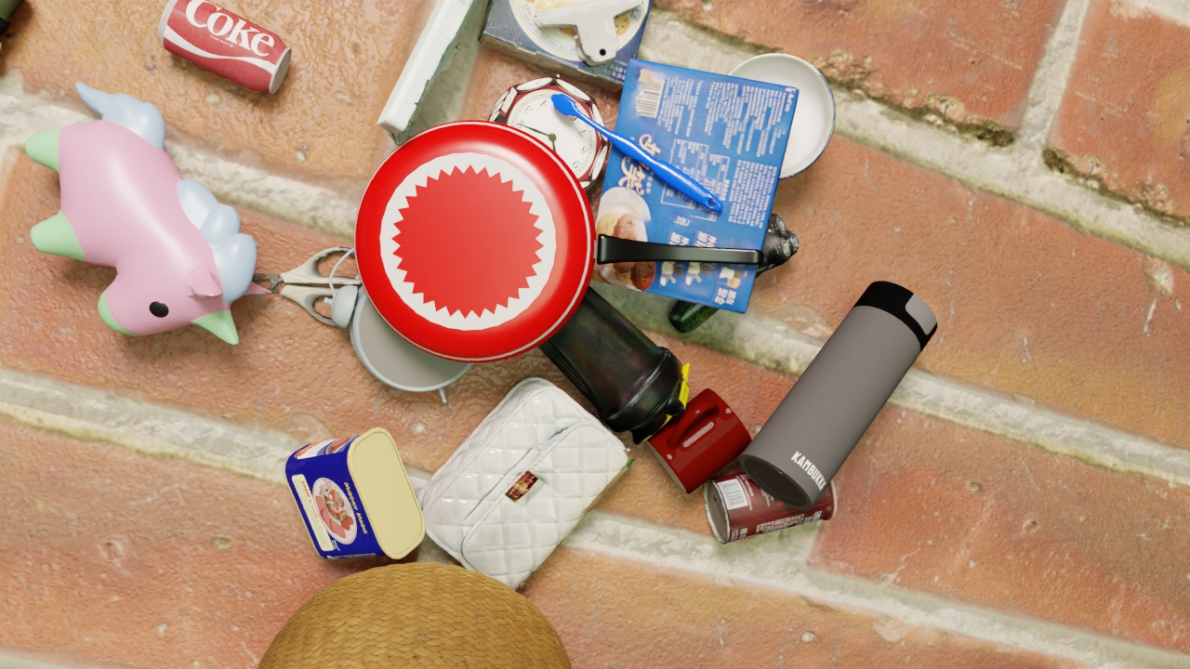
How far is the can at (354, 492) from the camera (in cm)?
78.2
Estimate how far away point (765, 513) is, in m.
0.854
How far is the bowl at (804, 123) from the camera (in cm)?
83.4
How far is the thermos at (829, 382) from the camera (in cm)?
85.4
